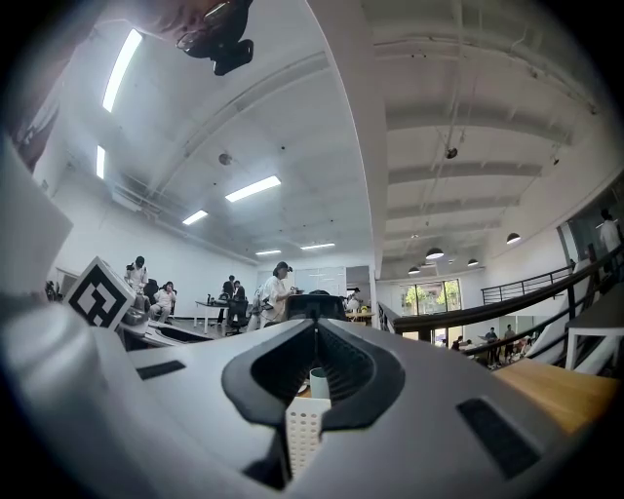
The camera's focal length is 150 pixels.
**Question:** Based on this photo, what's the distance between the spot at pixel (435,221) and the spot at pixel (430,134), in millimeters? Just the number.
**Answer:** 3400

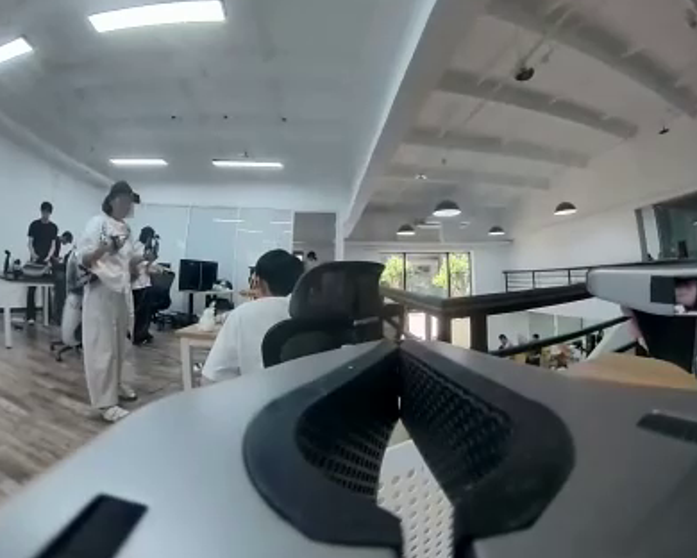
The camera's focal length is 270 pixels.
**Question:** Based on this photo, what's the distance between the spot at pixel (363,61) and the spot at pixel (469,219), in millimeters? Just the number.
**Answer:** 5328

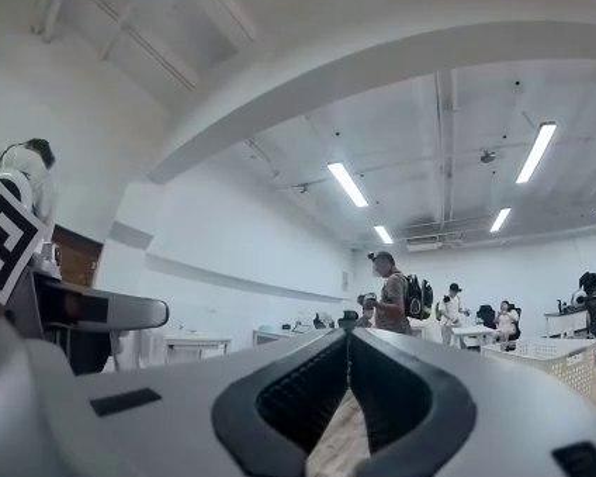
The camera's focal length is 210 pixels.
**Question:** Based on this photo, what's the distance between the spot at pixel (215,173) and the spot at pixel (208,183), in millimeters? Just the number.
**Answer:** 192

